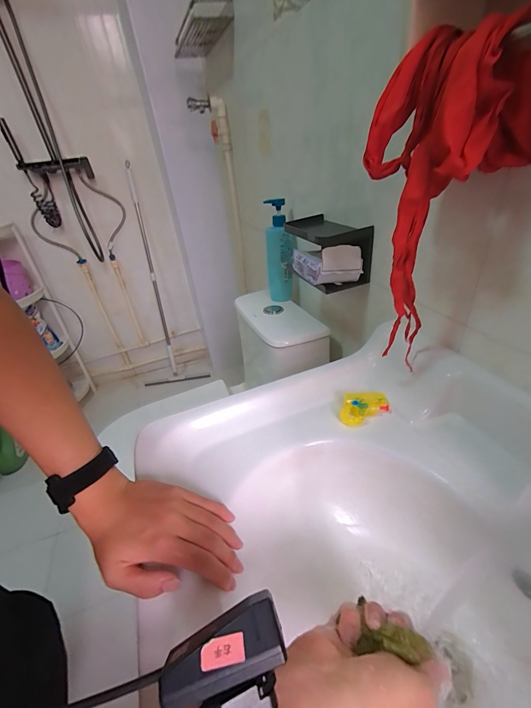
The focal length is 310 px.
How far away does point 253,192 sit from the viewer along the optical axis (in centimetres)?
109.2

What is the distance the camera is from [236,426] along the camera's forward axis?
48.0 centimetres

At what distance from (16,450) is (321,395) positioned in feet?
5.371

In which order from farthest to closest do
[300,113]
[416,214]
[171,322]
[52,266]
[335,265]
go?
[171,322] > [52,266] > [300,113] > [335,265] > [416,214]

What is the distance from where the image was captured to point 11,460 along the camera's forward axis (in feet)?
4.718

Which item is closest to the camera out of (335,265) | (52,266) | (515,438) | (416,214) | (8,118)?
(416,214)

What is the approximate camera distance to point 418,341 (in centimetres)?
49.7

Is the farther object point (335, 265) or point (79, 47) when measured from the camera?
point (79, 47)

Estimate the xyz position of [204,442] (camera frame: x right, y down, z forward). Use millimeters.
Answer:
(-91, 133, 460)

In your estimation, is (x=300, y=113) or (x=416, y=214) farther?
(x=300, y=113)

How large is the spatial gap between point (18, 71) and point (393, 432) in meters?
1.911

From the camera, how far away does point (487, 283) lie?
40.2 centimetres

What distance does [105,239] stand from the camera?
165.4cm

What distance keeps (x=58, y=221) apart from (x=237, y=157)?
0.986 m

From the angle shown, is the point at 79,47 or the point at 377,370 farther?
the point at 79,47

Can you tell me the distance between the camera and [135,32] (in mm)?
1214

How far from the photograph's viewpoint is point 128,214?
1.616 m

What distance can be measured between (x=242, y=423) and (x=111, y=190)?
1.601m

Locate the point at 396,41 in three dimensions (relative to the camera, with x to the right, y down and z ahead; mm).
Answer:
(188, -447, 440)

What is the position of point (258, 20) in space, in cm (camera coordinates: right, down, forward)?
(-1.7, -82.5, 76.1)

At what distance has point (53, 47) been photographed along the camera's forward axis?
1.335 m

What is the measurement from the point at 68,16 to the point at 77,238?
0.889 m

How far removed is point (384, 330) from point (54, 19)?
1918 millimetres
